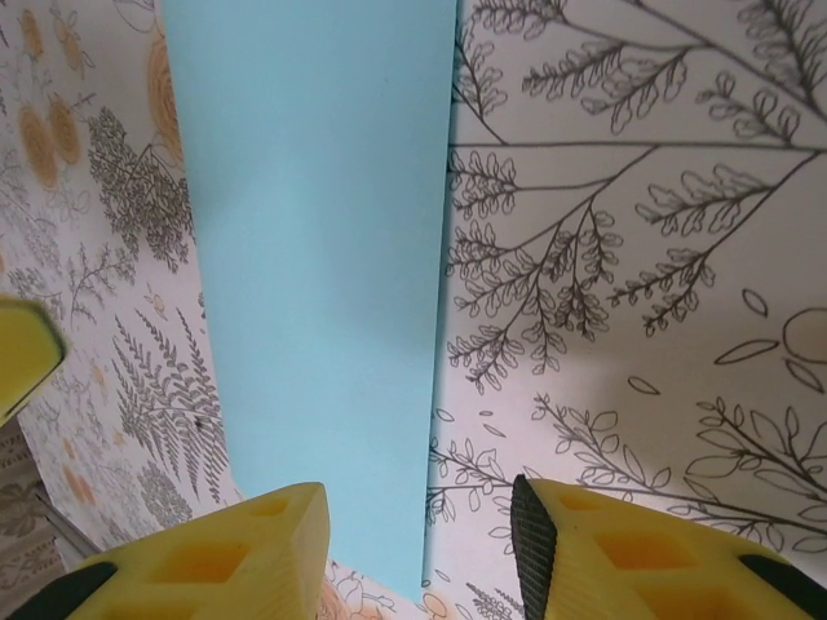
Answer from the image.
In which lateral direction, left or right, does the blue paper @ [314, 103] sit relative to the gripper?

left

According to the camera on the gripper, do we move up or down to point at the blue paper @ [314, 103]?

up

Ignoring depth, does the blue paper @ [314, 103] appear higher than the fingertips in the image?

yes

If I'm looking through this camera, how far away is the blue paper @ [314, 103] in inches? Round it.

5

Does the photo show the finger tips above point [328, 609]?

yes

